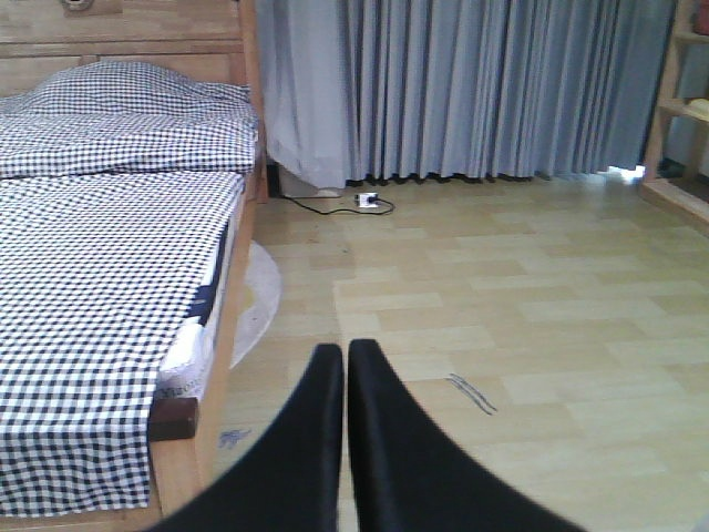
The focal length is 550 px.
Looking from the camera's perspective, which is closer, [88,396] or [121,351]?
[88,396]

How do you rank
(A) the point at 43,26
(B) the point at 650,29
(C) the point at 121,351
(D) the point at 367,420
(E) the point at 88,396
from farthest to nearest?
(B) the point at 650,29 > (A) the point at 43,26 > (C) the point at 121,351 > (E) the point at 88,396 > (D) the point at 367,420

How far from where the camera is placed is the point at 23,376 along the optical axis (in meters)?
0.851

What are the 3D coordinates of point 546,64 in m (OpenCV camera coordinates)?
(1.061, -0.934, 2.903)

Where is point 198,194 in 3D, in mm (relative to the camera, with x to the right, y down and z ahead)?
(-412, -138, 1561)

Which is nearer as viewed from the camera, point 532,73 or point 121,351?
point 121,351

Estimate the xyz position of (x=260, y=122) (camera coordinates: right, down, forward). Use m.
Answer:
(-0.406, -0.588, 2.684)

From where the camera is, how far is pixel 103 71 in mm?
2351

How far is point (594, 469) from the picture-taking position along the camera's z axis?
1296 mm

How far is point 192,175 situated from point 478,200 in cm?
168.0

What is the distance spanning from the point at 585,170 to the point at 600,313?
1506 millimetres

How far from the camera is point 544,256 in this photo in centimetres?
230.2

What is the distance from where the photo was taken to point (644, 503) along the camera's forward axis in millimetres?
1211

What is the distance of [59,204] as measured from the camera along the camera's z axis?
1.470m

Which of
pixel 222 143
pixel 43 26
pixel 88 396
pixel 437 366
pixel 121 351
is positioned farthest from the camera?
pixel 43 26

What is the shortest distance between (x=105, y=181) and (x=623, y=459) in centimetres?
157.9

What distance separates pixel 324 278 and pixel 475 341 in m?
0.647

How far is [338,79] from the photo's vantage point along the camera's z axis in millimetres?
2718

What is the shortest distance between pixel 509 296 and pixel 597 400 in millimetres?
560

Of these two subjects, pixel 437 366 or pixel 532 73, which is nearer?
pixel 437 366

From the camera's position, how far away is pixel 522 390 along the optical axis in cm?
154.3

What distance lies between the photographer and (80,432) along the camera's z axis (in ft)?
2.608

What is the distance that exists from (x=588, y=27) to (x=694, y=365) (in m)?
1.919
